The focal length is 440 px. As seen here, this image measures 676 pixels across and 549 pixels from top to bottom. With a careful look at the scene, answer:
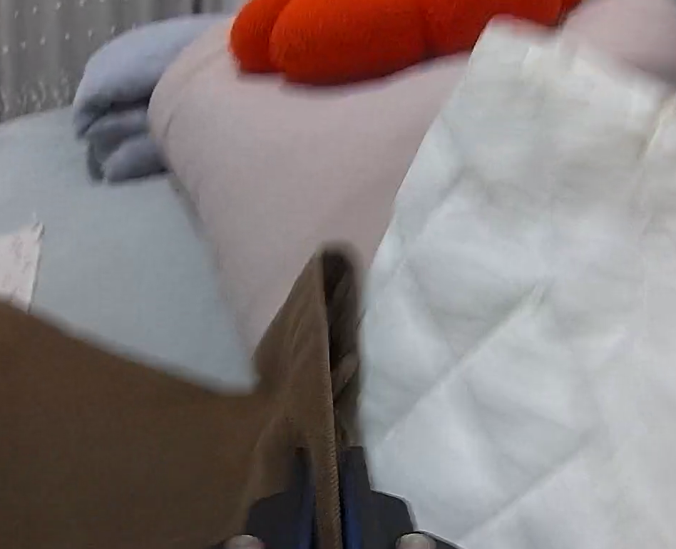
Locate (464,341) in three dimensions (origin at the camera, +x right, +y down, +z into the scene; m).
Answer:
(0.044, 0.023, 0.147)

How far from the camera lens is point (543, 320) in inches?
5.22

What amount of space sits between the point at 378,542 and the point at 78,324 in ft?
1.070

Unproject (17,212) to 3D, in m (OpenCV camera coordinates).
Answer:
(-0.435, -0.105, 0.483)

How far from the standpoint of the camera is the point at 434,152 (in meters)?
0.179

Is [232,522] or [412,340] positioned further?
[232,522]

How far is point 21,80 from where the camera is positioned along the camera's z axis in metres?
1.529

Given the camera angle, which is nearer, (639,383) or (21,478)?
(639,383)

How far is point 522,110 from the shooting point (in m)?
0.149

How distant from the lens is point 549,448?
0.114 metres

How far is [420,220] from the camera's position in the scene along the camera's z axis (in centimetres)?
17.4

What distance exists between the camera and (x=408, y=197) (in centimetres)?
18.4

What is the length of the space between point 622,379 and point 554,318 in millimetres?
30

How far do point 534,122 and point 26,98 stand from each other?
7.430 feet

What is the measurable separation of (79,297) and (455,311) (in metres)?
0.332

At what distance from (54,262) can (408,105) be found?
14.40 inches

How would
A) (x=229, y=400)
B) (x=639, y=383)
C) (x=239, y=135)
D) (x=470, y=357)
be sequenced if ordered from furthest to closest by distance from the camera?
(x=239, y=135)
(x=229, y=400)
(x=470, y=357)
(x=639, y=383)

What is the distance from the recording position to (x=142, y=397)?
248mm

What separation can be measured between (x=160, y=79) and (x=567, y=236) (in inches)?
22.93

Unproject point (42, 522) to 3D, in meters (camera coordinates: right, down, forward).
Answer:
(-0.157, 0.122, 0.163)

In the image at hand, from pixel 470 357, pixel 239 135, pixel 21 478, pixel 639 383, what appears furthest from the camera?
pixel 239 135

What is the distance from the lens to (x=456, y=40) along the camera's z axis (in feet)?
0.939

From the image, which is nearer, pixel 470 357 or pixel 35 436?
pixel 470 357
